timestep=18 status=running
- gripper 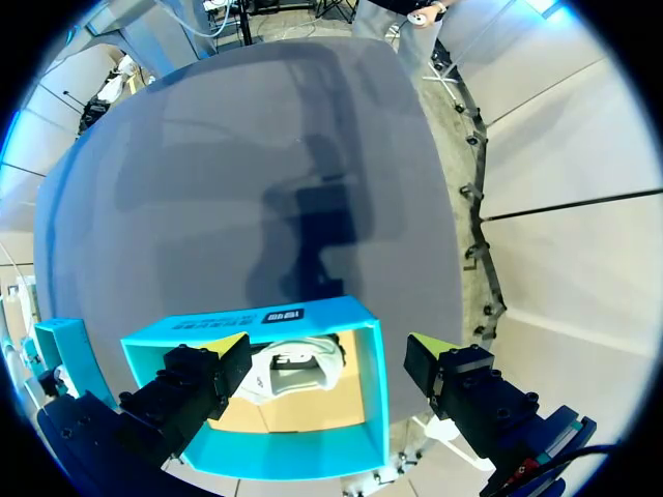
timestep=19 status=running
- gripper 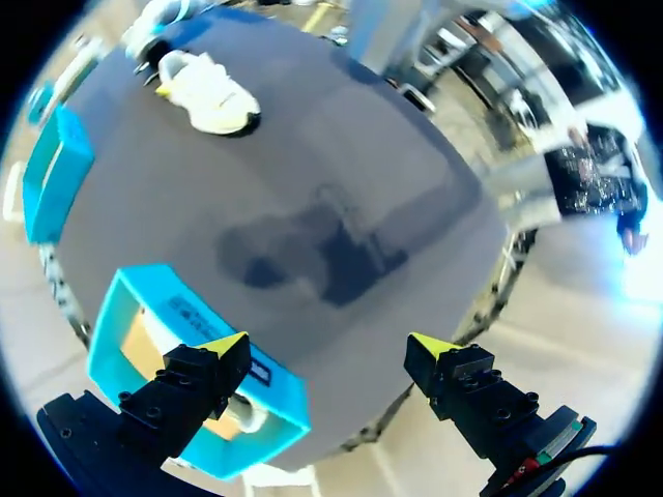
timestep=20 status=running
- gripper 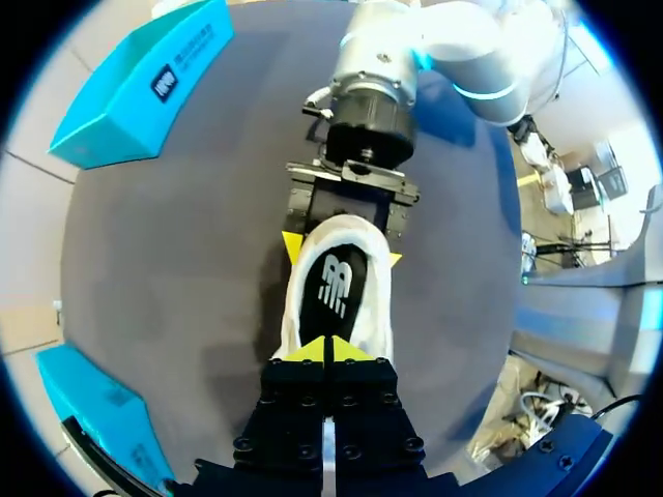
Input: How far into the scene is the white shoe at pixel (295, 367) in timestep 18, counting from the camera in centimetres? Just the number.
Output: 30.9
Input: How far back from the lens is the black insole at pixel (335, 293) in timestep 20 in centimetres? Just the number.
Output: 21.5
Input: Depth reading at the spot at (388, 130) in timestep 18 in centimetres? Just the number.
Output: 37.7
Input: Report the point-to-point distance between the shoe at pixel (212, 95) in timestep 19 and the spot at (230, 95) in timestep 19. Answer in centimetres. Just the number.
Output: 3.3
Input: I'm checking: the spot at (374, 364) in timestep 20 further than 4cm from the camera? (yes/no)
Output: yes
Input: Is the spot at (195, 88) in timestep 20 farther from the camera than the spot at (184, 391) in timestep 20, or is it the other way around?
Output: spot at (195, 88) in timestep 20
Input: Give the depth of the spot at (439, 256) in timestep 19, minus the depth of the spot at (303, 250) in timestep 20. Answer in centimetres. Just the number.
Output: 27.6
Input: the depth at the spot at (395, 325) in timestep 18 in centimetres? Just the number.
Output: 37.6
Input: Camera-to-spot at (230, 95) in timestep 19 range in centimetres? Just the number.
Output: 27.7
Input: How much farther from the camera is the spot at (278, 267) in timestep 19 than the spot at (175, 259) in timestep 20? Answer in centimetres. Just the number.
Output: 14.3
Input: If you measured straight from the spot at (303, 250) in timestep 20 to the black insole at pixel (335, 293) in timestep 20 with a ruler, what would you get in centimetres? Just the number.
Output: 6.8
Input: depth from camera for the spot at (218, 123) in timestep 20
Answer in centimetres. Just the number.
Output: 25.6
